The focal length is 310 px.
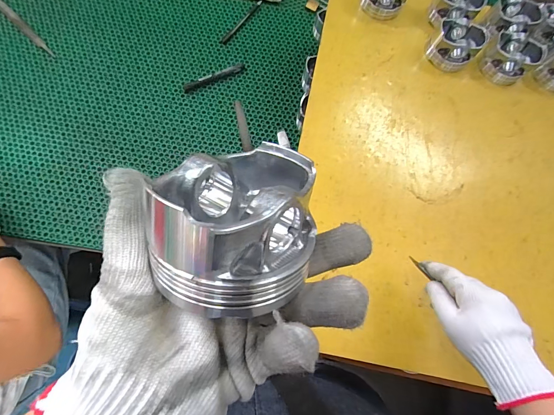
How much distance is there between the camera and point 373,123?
500 mm

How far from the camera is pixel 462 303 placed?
12.96 inches

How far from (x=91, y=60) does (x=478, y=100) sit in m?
0.782

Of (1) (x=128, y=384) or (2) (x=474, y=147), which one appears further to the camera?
(2) (x=474, y=147)

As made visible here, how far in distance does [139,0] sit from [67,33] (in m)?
0.178

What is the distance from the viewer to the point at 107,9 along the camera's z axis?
0.715m

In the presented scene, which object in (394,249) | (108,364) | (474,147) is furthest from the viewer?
(474,147)

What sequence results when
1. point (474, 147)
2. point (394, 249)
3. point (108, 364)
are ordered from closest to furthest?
point (108, 364)
point (394, 249)
point (474, 147)

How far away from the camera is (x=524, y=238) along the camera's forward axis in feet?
1.536

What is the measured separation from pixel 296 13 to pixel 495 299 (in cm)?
72.3

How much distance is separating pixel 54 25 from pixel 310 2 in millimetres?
589

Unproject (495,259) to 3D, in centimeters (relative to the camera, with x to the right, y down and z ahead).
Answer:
(32.3, 7.7, 45.7)

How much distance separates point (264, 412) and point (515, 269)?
40.9 centimetres

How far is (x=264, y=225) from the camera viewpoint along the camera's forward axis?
12.0cm

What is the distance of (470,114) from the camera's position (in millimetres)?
514

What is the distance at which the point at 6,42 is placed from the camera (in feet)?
2.234

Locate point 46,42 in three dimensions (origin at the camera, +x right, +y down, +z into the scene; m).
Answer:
(-0.507, -0.363, 0.680)

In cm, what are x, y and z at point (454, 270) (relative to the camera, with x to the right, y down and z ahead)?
(20.0, 7.2, 35.0)

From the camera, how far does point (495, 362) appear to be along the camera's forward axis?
0.291 metres

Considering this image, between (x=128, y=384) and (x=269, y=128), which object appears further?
(x=269, y=128)

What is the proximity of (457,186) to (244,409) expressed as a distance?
0.430 metres

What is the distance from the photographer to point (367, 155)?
0.486 m

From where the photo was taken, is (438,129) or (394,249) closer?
(394,249)
